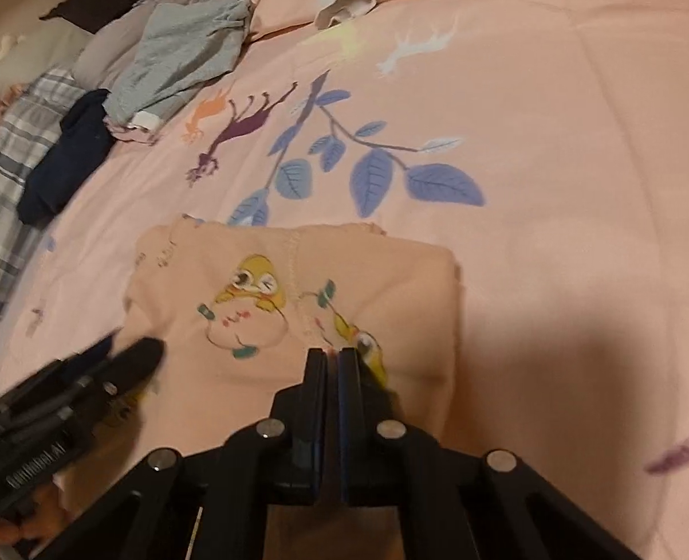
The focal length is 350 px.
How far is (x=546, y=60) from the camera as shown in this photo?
0.16 m

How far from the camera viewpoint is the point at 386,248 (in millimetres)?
128

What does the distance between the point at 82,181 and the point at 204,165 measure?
393 millimetres

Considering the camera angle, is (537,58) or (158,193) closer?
(537,58)

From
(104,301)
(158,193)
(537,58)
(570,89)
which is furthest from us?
(158,193)

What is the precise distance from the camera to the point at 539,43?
0.17 meters

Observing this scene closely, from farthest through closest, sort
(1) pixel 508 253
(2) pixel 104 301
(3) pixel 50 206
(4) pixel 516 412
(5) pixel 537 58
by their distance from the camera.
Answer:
(3) pixel 50 206
(2) pixel 104 301
(5) pixel 537 58
(1) pixel 508 253
(4) pixel 516 412

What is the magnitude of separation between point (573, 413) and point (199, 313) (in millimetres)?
154

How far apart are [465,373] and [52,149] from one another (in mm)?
752

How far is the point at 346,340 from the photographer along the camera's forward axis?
0.392 feet

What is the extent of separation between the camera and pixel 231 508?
53 millimetres

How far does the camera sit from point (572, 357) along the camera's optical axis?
0.307 feet

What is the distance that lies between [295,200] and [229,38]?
398 mm

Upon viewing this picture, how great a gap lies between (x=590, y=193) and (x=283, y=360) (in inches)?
5.54

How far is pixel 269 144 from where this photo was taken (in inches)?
9.23

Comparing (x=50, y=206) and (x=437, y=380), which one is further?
(x=50, y=206)

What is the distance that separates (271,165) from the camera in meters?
0.22

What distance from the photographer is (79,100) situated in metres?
0.44

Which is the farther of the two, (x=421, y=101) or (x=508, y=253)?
(x=421, y=101)

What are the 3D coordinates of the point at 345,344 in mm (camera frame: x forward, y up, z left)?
(119, -22, 0)

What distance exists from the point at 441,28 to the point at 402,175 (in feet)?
0.57

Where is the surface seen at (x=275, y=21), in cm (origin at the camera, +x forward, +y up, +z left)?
(38.9, 36.1, 9.6)

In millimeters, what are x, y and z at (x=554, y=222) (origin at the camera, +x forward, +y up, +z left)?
(118, 22, -81)
